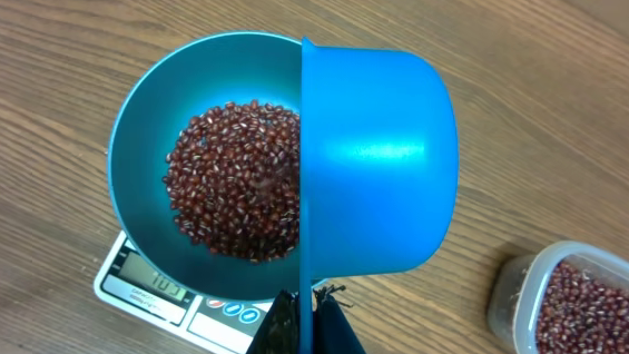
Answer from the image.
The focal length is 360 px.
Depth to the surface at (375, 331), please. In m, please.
0.319 m
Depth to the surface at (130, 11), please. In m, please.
0.313 m
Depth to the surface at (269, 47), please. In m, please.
0.232 m
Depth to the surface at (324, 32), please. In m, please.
0.345 m
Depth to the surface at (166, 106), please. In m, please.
0.242 m
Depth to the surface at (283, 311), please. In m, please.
0.078 m
